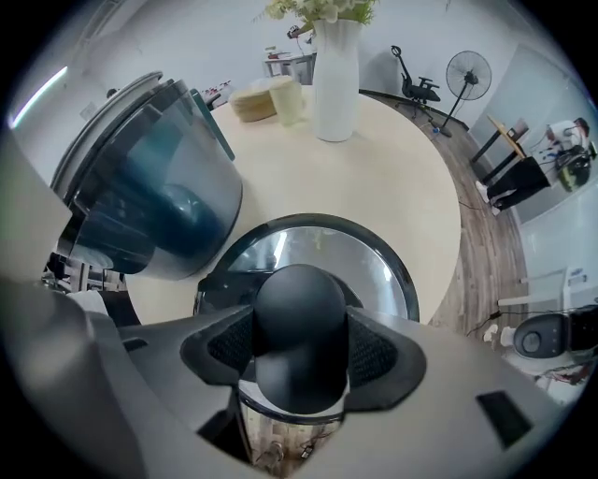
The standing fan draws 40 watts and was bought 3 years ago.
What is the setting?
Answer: It is a white-walled room with a wood-look floor and a pale, rounded table.
From where this photo was taken, how far away is point 257,315? Use cm.
Answer: About 9.5 cm from the camera.
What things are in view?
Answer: There is a white vase of flowers, a large dark bluish container, a round shiny lid with a black handle, a standing fan, an office chair and a person.
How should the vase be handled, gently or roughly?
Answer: Gently
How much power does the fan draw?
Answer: The fan draws 40 watts.
What is the depth value of point 269,287? Use cm.
Answer: 9.9 cm from the camera.
Looking at this photo, what's the depth of the point @ 374,266? Use cm.
Answer: It's 13.4 cm away.
Camera distance of point 369,278? Use cm.
Answer: Estimated at 13.0 cm.
